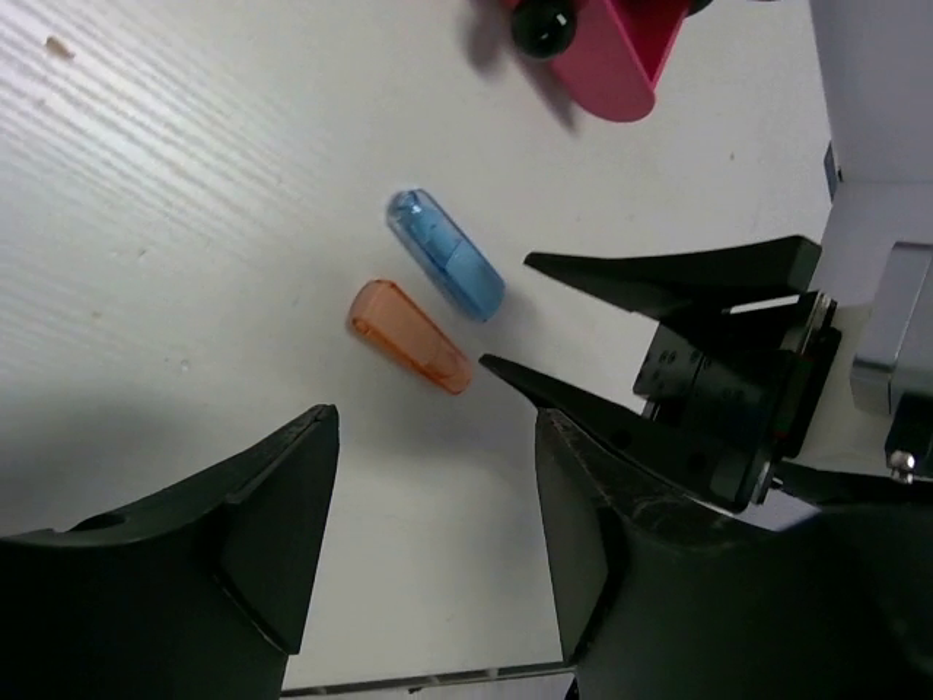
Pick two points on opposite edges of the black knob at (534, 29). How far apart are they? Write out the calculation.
Actual size ≈ 3.0 cm
Endpoints: (512, 29), (575, 29)
Size in the image = 575 - 512 = 63 px
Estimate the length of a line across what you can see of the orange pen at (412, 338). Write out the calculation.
Actual size ≈ 2.6 cm
Endpoints: (393, 358), (430, 321)
Size in the image = √((430 - 393)² + (358 - 321)²) = 52 px
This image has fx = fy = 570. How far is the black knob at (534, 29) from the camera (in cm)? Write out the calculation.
Distance from the camera = focal length · actual size / size in the image = 570 · 3.0 / 63 = 27.1 cm
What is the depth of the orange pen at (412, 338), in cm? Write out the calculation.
Distance from the camera = focal length · actual size / size in the image = 570 · 2.6 / 52 = 28.5 cm
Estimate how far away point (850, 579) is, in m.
0.034
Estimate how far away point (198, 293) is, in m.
0.210
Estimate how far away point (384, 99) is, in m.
0.250
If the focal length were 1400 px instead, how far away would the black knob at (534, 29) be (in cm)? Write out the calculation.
Distance from the camera = focal length · actual size / size in the image = 1400 · 3.0 / 63 = 66.7 cm
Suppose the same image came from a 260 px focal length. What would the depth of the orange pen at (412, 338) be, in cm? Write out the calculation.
Distance from the camera = focal length · actual size / size in the image = 260 · 2.6 / 52 = 13.0 cm
